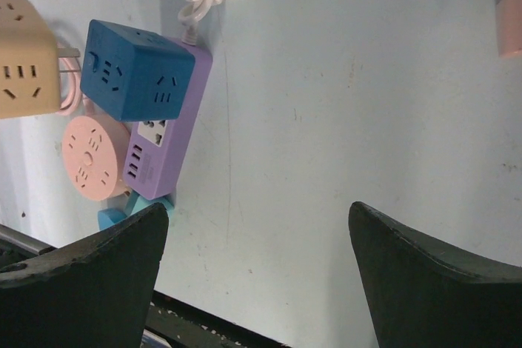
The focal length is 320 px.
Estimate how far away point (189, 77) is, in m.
0.271
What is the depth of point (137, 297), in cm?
11.4
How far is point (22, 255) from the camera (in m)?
0.536
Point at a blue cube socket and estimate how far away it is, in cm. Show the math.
Location: (138, 67)
Endpoints: (84, 64), (186, 87)
Apparent span = √((186 − 84)² + (87 − 64)²) = 105 px
Physical span ≈ 7.9 cm
Depth = focal length × physical span / apparent span = 320 × 7.9 / 105 = 24.1 cm
